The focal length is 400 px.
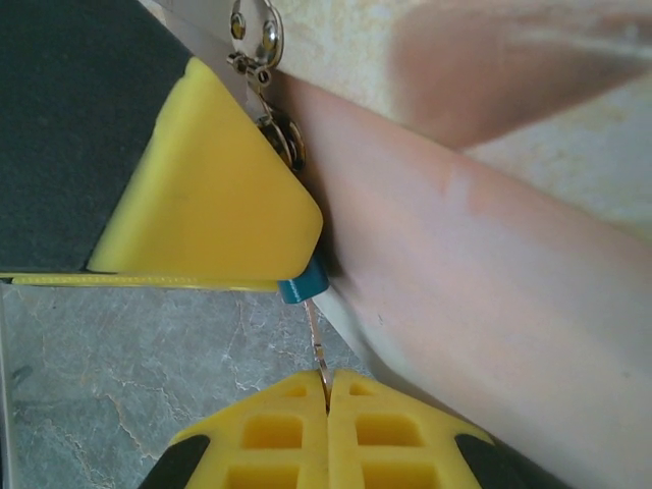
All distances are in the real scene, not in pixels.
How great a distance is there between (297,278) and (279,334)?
175 mm

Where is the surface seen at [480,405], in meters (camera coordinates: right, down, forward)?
(0.025, 0.027, 0.065)

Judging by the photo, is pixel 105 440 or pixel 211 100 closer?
pixel 211 100

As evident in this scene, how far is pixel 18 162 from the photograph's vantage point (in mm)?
53

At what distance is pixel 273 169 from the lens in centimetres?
7.2

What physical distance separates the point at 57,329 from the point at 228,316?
253 millimetres

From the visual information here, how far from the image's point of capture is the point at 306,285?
86 millimetres

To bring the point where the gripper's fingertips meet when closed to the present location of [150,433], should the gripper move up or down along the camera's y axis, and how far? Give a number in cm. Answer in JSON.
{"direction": "down", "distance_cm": 9.7}

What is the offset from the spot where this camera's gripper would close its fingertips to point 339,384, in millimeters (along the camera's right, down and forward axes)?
(2, -5, -11)

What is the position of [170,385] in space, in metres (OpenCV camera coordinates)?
(-0.114, 0.103, 0.282)

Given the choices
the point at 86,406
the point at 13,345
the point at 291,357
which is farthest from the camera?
the point at 13,345

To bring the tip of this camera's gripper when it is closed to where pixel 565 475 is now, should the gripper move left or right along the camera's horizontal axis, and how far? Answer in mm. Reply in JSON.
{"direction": "right", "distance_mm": 33}

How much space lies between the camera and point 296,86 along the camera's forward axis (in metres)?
0.080

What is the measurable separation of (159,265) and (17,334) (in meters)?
0.537

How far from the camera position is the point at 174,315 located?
0.318 meters

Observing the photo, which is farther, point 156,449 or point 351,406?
point 156,449

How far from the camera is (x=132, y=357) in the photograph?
322 millimetres

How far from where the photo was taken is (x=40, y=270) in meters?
0.053

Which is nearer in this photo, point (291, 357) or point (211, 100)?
point (211, 100)

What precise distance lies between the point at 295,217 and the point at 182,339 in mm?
256

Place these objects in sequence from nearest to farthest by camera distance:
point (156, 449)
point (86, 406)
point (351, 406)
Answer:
point (351, 406)
point (156, 449)
point (86, 406)

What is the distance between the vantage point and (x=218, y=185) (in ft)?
0.211

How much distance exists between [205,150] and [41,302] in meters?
0.528

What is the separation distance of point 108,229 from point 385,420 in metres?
0.056

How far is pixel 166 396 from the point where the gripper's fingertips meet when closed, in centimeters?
23.2

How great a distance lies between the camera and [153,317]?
0.332 m

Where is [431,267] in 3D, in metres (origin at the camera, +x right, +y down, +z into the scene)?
(0.017, 0.004, 0.065)
